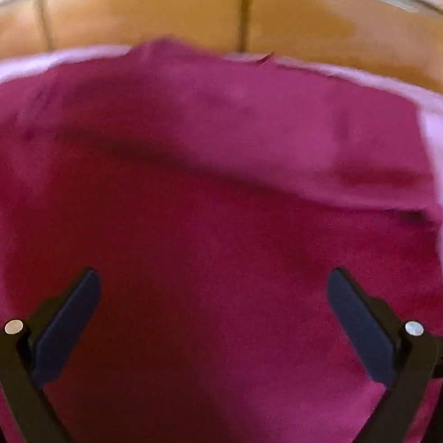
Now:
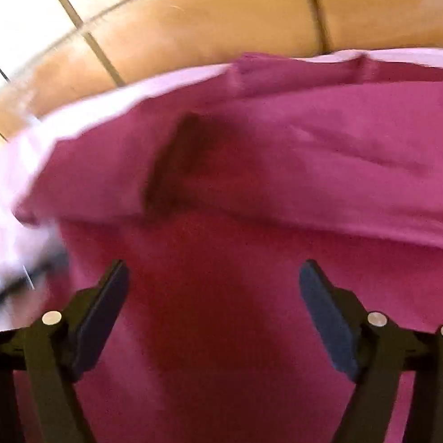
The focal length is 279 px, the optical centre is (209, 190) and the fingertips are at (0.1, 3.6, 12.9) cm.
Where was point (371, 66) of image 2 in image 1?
[273, 65]
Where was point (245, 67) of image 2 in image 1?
[159, 48]
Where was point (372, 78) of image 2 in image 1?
[269, 69]
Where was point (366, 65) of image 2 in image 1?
[268, 63]
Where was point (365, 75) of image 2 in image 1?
[264, 67]
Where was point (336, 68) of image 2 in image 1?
[241, 64]
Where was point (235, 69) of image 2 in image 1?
[150, 49]
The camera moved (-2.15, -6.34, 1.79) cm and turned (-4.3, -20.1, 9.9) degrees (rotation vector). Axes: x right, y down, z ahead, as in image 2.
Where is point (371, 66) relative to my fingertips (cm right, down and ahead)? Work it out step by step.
Match in image 1: (273, 65)
Lens distortion: too large to triangulate
Depth ≈ 22.1 cm
Right of the camera ≈ 16.0 cm
Down from the camera ≈ -12.2 cm
From the fingertips = (right, down, depth) − fingertips = (16.0, -12.2, 22.1) − (0.1, 3.6, 12.9) = (15.9, -15.8, 9.2) cm
If I closed now, would that point be between the fingertips? no
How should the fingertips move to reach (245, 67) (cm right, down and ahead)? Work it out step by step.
Match in image 1: (159, 48)
Lens distortion: too large to triangulate
Depth ≈ 26.6 cm
Right of the camera ≈ 3.7 cm
Down from the camera ≈ -12.6 cm
From the fingertips = (right, down, depth) − fingertips = (3.7, -12.6, 26.6) − (0.1, 3.6, 12.9) = (3.6, -16.2, 13.7) cm
If I closed now, would that point be between the fingertips? no
